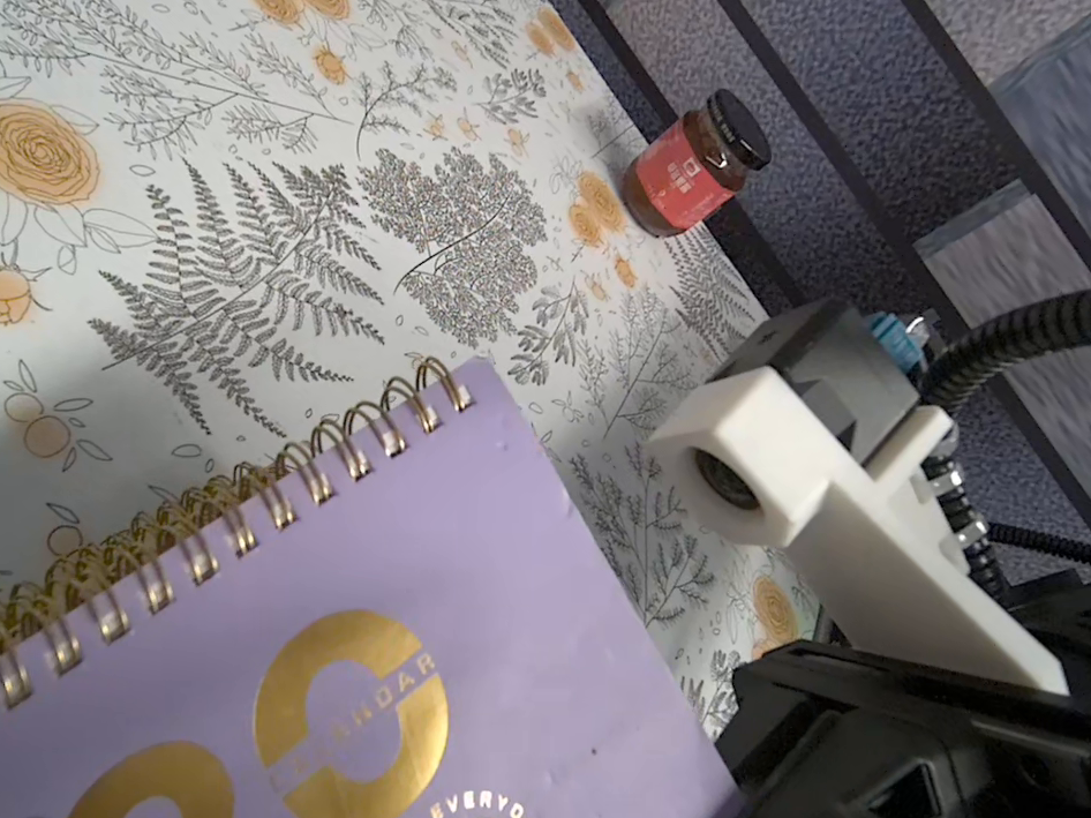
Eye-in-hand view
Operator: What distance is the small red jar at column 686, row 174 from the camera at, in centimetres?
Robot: Maybe 51.6 cm.
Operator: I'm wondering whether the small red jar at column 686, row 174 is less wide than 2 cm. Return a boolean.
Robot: False
